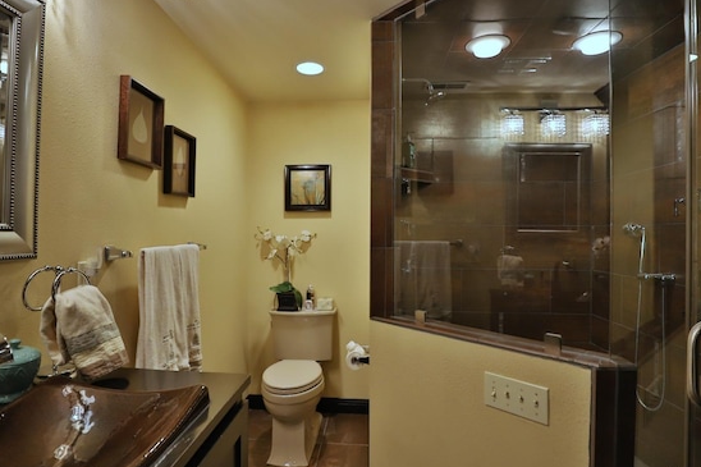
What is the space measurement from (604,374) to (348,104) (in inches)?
90.6

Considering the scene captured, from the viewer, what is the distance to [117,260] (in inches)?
56.8

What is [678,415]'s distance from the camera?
50.3 inches

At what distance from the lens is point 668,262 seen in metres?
1.34

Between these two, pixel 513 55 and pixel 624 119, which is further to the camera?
pixel 513 55

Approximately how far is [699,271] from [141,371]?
178 cm

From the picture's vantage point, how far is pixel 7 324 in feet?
3.26

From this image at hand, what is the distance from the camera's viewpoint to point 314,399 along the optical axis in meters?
2.32

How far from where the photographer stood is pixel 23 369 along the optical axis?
0.89 meters

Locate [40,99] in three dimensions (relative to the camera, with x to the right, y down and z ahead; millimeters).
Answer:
(-857, -371, 1040)

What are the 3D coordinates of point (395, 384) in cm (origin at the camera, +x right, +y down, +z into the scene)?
(19, 65, 169)

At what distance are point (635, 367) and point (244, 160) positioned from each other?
249cm

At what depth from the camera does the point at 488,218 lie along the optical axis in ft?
6.09

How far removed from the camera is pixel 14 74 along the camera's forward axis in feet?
3.16

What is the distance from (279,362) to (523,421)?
1.66 meters

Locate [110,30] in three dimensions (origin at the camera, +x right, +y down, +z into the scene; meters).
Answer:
(-0.86, -0.73, 1.35)

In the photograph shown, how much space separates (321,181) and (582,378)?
2069mm

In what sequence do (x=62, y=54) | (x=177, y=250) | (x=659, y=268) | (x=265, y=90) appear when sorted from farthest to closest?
1. (x=265, y=90)
2. (x=177, y=250)
3. (x=659, y=268)
4. (x=62, y=54)

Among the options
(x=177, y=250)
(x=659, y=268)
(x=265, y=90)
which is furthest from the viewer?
(x=265, y=90)

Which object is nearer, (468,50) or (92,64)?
(92,64)

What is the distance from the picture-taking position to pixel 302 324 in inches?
108

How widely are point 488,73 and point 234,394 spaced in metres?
1.75
